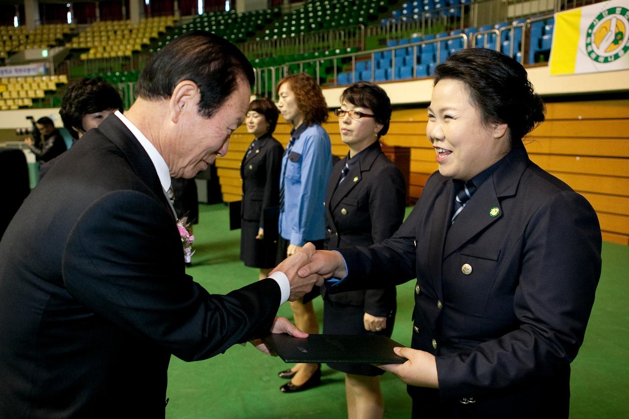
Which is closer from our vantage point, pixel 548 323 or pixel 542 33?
pixel 548 323

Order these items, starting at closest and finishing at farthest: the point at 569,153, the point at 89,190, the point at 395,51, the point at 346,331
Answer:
the point at 89,190 < the point at 346,331 < the point at 569,153 < the point at 395,51

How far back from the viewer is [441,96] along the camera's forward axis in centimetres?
134

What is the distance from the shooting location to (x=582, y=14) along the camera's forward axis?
5.97 metres

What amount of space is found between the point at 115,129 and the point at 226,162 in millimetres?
10248

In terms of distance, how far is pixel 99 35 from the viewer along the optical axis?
874 inches

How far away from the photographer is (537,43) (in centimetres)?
731

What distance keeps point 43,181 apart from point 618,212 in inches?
292

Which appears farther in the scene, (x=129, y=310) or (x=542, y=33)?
(x=542, y=33)

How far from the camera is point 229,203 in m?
4.25

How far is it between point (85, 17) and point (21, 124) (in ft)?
35.3

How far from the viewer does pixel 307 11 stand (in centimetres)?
1677

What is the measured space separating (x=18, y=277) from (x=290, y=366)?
245 cm

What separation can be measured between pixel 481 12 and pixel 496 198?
1160 cm

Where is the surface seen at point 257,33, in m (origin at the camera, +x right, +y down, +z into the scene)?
(-2.10, -6.46, 17.91)

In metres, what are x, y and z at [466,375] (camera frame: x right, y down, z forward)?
(0.37, 0.41, 1.20)

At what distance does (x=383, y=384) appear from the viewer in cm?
298

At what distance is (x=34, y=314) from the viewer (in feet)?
3.28

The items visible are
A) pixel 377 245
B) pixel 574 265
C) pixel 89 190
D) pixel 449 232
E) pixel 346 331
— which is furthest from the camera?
pixel 346 331

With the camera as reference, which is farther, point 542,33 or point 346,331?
point 542,33

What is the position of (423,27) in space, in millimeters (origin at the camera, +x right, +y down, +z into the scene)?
(2412, -4022, 10750)

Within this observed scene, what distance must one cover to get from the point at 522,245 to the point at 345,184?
1284mm

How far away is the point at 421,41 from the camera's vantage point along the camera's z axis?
8.20 m
